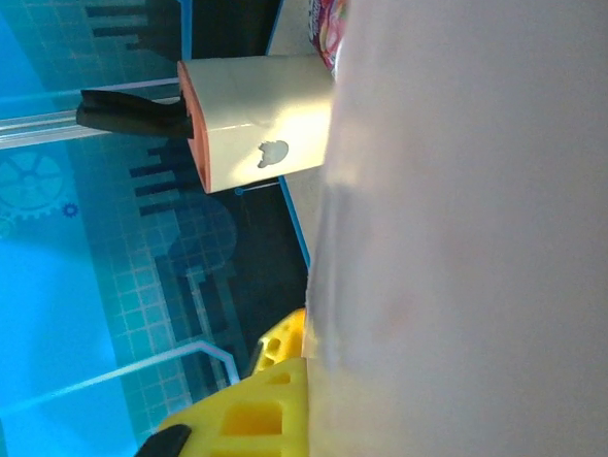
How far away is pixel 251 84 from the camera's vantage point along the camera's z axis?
47.1 centimetres

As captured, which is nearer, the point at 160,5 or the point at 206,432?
the point at 206,432

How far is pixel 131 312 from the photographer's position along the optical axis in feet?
2.551

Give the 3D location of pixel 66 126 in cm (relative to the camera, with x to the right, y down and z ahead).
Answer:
(-47.6, -20.4, 80.6)

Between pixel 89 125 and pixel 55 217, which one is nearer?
pixel 89 125

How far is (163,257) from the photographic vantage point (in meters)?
0.819

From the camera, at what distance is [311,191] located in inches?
29.07

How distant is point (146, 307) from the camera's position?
0.787m

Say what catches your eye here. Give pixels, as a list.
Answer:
- sheet [493, 234]

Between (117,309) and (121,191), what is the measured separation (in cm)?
23.9

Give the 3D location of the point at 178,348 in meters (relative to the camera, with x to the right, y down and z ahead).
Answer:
(-0.244, 0.233, 0.786)

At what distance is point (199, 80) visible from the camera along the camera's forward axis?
0.455 m

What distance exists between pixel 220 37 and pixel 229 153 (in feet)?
1.260

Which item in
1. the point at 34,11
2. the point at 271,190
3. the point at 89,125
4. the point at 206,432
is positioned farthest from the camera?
the point at 271,190

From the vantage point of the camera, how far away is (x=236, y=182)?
520 millimetres

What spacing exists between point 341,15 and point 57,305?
69.5 centimetres

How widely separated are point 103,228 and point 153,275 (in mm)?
135

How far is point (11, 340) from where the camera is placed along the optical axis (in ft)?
2.336
